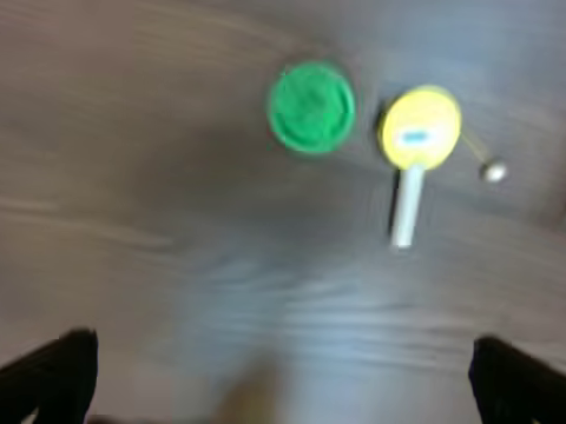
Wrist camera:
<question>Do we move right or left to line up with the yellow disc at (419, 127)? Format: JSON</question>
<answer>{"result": "right"}</answer>
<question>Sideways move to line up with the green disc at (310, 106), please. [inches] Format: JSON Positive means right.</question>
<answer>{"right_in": 0.6}</answer>
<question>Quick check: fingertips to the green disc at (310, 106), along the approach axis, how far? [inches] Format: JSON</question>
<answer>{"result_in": 6.9}</answer>
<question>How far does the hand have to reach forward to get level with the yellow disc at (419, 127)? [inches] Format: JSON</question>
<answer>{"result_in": 6.8}</answer>
